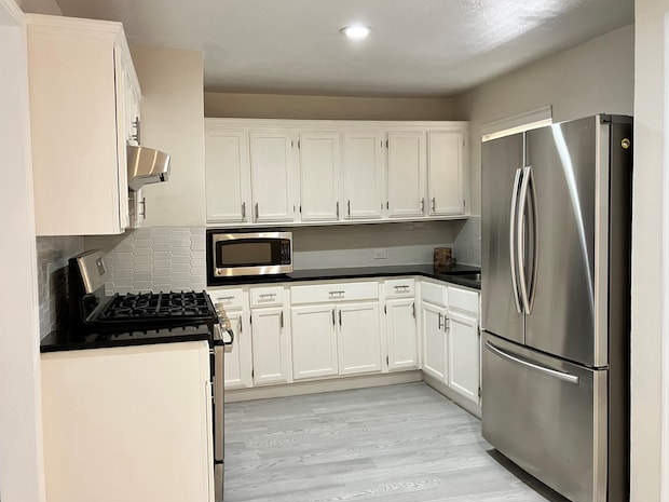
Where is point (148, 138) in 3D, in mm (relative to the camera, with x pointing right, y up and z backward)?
(-1140, 687, -3643)

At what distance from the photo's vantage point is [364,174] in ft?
16.1

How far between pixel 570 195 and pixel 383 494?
1.71 m

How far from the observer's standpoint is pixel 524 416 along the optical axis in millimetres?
3040

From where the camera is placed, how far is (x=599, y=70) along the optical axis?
11.6 feet

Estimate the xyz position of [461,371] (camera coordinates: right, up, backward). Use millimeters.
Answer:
(886, -845, -4155)

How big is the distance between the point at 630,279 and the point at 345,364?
2.52 metres

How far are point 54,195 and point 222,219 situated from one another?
2.41 metres

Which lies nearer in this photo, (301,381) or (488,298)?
(488,298)

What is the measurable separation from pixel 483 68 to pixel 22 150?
3.20 metres

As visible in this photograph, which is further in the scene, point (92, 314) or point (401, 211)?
point (401, 211)

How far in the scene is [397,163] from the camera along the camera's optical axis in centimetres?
498

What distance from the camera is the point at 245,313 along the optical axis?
4.43 m

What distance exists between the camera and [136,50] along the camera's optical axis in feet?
11.7

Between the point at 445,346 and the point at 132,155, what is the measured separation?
109 inches

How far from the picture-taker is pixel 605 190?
254 centimetres

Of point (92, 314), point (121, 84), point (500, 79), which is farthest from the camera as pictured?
point (500, 79)

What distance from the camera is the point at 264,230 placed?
195 inches

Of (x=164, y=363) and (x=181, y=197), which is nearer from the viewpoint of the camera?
(x=164, y=363)

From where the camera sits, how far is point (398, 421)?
4.03m

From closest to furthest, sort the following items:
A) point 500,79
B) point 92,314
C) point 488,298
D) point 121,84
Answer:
point 121,84
point 92,314
point 488,298
point 500,79

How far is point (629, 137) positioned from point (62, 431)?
2.61 metres

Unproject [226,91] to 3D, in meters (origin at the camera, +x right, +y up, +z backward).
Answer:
(-0.88, 1.29, -4.82)
